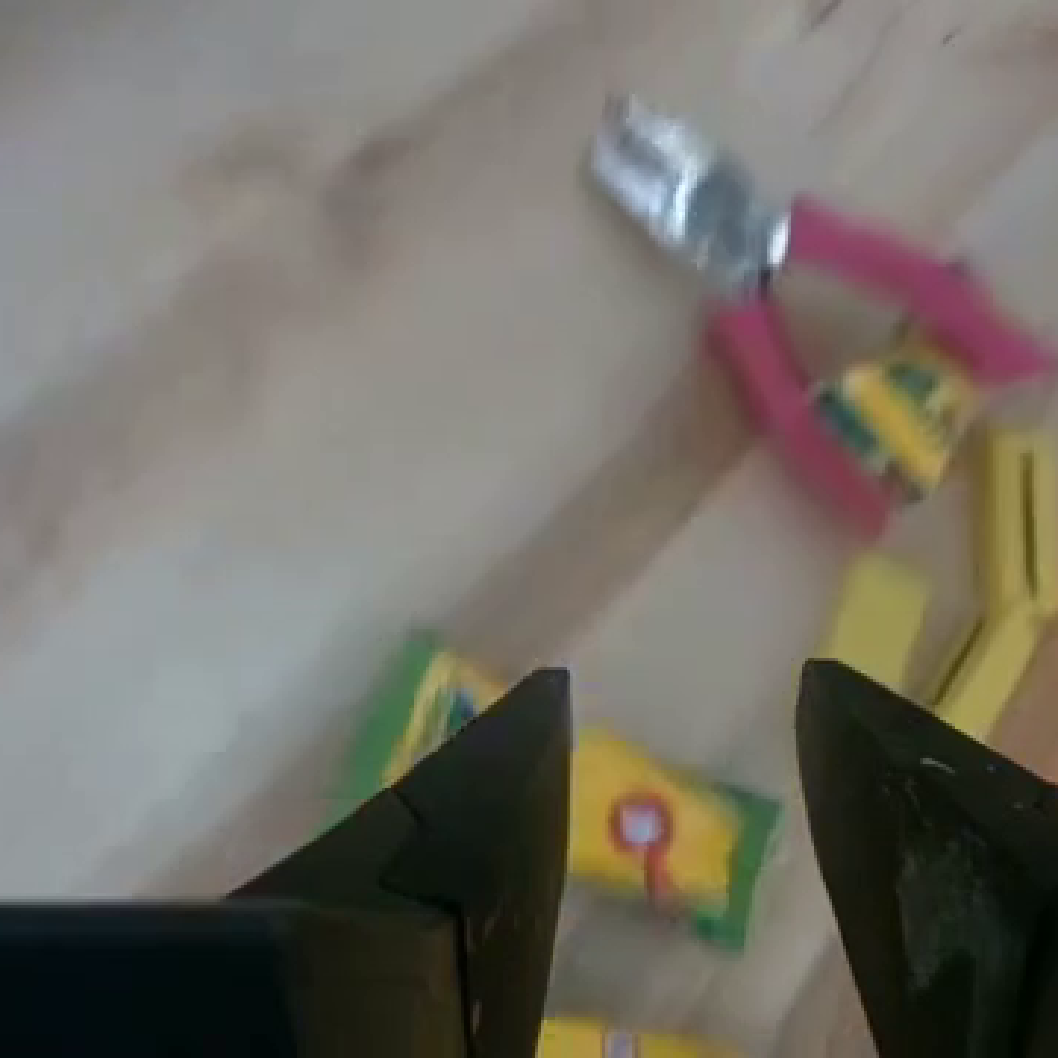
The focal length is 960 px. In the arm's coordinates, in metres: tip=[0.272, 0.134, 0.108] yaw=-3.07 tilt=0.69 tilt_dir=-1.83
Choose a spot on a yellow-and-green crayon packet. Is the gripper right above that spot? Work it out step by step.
Yellow-and-green crayon packet: at (436, 689)
Going straight down, the gripper lands at: (520, 771)
Error right in the image ≈ -0.021 m
Error up in the image ≈ 0.016 m
Image right, in the arm's axes = (cos(yaw), sin(yaw)) = (cos(-3.07), sin(-3.07)) = (-0.997, -0.072)
Image up, in the arm's axes = (-sin(yaw), cos(yaw)) = (0.072, -0.997)
Move = error right · image right + error up · image up = -0.021 · (-0.997, -0.072) + 0.016 · (0.072, -0.997) = (0.022, -0.014) m
Target = tip + move = (0.272, 0.134) + (0.022, -0.014) = (0.294, 0.120) m
Length of the move = √(0.022² + (-0.014)²) = 0.026 m
Lined up (within 0.02 m)? 0.026 ≥ 0.02, so no
